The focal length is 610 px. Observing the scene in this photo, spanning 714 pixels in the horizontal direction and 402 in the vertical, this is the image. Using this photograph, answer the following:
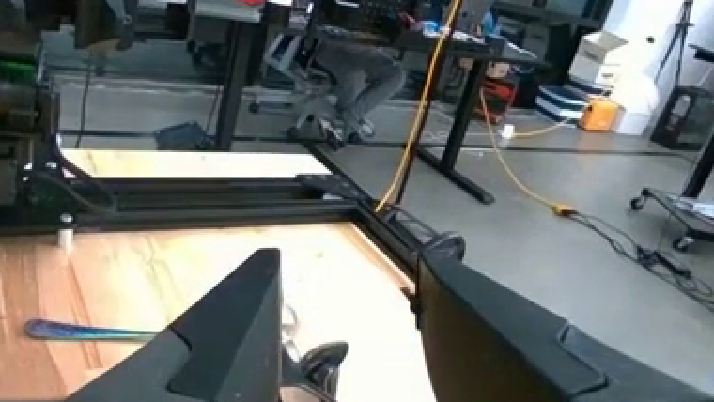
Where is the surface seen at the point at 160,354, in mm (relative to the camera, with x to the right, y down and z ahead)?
(-22, 17, 66)

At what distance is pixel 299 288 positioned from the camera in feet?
1.784

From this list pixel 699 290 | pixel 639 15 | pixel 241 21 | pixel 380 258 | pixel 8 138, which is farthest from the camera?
pixel 639 15

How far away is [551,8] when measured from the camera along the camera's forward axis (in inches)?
205.07

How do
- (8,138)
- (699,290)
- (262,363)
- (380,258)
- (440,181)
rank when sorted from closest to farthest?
(262,363), (8,138), (380,258), (699,290), (440,181)

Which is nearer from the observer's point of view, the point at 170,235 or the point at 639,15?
the point at 170,235

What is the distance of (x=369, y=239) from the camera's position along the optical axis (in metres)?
0.665

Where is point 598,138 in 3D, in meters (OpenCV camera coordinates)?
(1.968, -0.525, 5.182)

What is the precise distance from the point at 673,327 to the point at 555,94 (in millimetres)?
3005

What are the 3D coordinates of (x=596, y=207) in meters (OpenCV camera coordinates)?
(1.379, 0.032, 3.684)

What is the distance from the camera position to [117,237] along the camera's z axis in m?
0.539

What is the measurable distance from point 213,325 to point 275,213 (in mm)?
569

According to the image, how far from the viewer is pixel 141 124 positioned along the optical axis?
292.8 centimetres

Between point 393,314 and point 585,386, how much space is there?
0.489m

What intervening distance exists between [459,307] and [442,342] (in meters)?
0.010

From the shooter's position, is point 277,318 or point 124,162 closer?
point 277,318

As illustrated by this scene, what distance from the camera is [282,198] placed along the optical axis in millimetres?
675

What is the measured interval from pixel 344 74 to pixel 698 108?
332.8cm

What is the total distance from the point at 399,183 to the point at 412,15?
75.1 centimetres

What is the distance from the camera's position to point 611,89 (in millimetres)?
5280

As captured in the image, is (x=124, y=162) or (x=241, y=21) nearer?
(x=124, y=162)

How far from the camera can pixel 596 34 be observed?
5.270 m

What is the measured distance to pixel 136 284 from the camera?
48.6 cm
